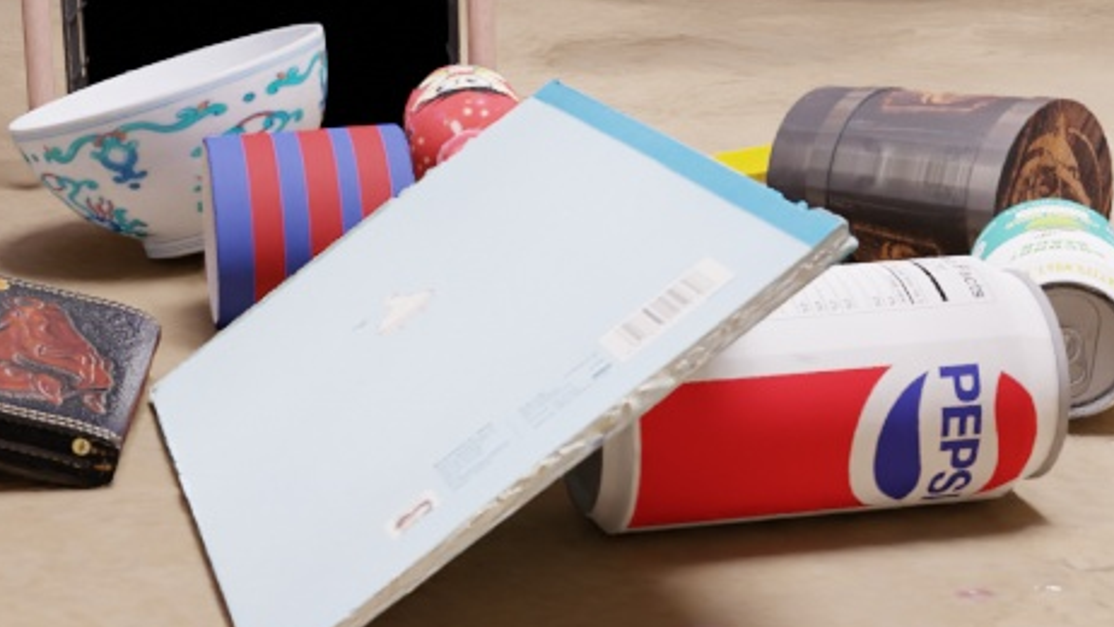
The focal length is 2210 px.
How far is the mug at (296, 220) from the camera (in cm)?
87.3
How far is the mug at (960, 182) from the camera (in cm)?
87.9
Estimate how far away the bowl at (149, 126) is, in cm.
97.5
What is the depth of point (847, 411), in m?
0.595
